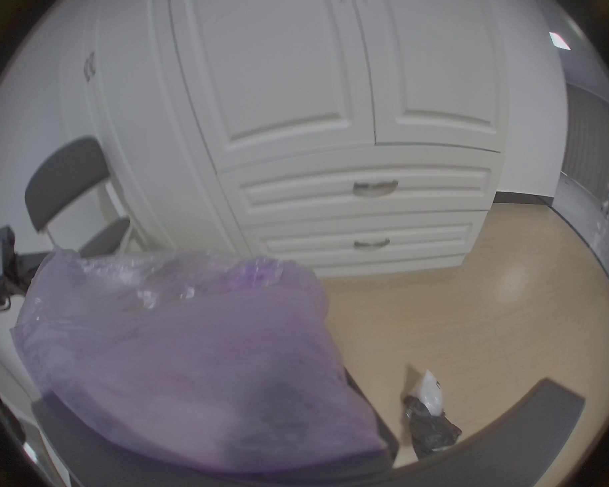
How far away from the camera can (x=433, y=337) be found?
38.9 cm

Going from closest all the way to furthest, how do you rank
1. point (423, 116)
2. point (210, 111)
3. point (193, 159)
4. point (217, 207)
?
point (423, 116)
point (210, 111)
point (193, 159)
point (217, 207)

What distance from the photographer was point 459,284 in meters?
0.492

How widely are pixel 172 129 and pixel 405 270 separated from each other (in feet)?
2.826

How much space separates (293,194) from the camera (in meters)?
0.437

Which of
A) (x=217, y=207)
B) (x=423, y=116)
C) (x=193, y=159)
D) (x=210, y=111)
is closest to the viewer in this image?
(x=423, y=116)

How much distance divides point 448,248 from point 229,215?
730 millimetres

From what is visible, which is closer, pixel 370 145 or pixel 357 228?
pixel 370 145

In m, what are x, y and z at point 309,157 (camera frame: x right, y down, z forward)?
(0.012, -0.197, 0.374)

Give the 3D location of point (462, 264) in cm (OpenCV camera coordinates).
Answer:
(65.2, 8.0, 55.4)

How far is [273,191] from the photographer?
1.434 ft

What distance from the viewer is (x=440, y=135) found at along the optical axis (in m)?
0.295

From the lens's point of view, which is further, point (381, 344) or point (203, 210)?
point (203, 210)

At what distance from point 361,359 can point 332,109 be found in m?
0.604

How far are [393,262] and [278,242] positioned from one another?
1.310 feet

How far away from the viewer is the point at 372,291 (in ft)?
1.840

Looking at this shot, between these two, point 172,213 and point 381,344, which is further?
point 172,213

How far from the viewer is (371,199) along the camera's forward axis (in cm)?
42.3

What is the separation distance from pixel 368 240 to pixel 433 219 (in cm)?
20.6

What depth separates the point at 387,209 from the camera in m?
0.435

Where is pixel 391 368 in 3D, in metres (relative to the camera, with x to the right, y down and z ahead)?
(0.227, 0.325, 0.358)

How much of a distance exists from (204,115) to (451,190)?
0.653 m

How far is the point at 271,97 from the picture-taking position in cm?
29.5
